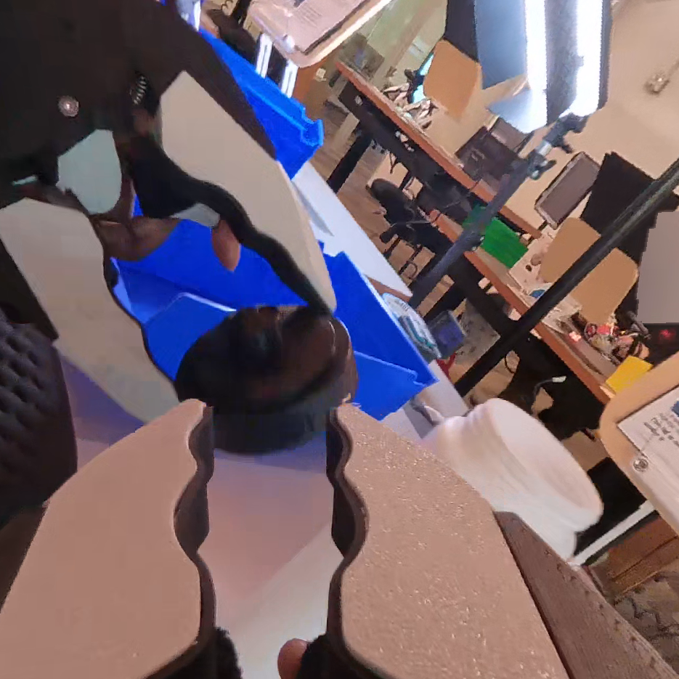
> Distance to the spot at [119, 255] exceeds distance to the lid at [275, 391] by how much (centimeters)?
Around 5.6 cm deeper.
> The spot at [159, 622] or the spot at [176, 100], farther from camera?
The spot at [176, 100] sits farther back.
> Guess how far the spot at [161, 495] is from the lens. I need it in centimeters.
I'd estimate 9.1 cm.
